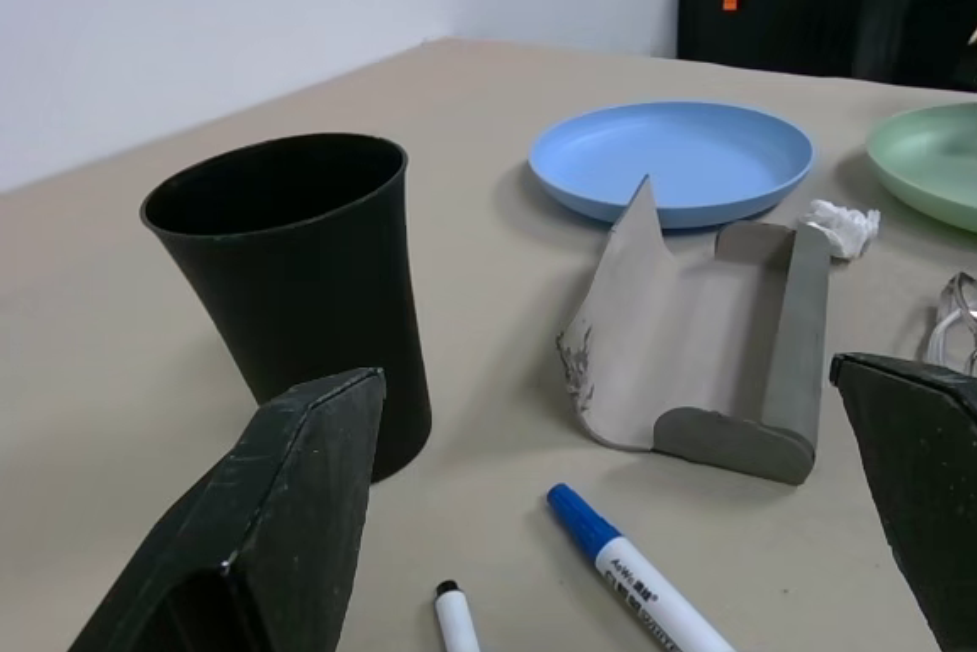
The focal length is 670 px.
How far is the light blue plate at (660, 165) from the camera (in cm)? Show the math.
Real size ~ 18.7 cm
Edge pixels: (530, 165), (810, 165)
Size in pixels = 810 - 530 = 280 px
Distance from the camera = focal length * real size / size in pixels = 670 * 18.7 / 280 = 44.7 cm
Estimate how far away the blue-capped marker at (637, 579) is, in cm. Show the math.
Real size ~ 1.4 cm
Edge pixels: (620, 596), (652, 566)
Size in pixels = sqrt((652 - 620)**2 + (596 - 566)**2) = 44 px
Distance from the camera = focal length * real size / size in pixels = 670 * 1.4 / 44 = 21.3 cm
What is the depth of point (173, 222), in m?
0.224
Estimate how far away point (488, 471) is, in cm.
26.8
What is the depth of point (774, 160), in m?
0.477
